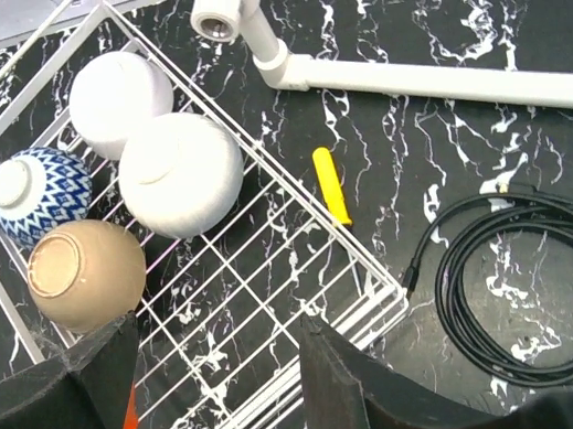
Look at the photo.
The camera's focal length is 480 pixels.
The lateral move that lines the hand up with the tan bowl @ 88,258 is 0.123 m to the left.
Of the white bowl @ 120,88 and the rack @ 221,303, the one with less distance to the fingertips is the rack.
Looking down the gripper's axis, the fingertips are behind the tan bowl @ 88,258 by 0.197 m.
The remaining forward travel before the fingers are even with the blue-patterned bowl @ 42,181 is 0.289 m.
